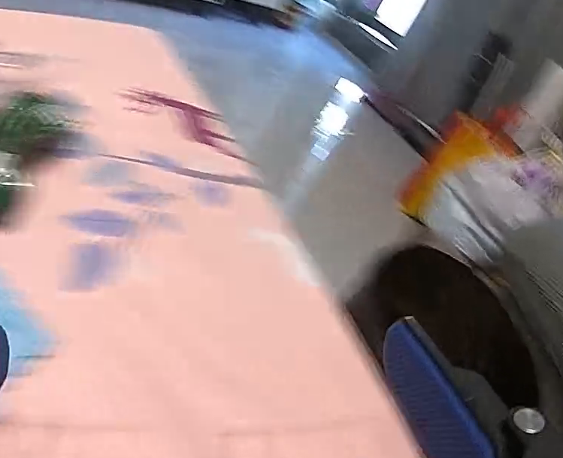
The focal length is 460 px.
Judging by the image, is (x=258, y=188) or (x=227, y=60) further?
(x=227, y=60)

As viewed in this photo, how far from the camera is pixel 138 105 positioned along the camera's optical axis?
1.324 feet

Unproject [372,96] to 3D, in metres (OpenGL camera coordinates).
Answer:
(0.462, 0.635, -2.181)

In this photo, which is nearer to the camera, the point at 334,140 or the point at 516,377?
the point at 516,377

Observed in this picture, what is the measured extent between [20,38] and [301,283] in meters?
0.37

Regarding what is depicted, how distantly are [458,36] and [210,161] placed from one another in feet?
6.85

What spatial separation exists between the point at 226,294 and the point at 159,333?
0.192 ft

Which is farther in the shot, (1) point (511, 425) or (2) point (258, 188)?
(2) point (258, 188)

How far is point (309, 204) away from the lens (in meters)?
1.23

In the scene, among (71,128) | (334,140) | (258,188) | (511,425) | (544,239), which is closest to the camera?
(511,425)

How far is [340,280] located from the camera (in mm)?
1061

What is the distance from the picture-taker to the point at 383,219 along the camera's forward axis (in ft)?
4.49

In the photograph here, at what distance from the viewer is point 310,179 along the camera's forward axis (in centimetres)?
133.0

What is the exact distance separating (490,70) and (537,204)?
93.5cm

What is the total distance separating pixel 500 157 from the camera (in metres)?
1.06

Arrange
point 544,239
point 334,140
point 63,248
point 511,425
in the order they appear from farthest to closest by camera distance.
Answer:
point 334,140
point 544,239
point 63,248
point 511,425

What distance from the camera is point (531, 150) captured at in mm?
1608

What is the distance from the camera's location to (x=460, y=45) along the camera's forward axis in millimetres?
2036

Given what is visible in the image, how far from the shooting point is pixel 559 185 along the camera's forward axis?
109.1 cm

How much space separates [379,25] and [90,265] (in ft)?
9.81

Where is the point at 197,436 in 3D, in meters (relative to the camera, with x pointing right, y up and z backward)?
(-0.039, -0.106, -0.215)

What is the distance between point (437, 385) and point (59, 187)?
27.5cm

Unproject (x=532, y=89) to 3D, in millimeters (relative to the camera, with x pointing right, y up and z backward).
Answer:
(1053, 529, -1632)
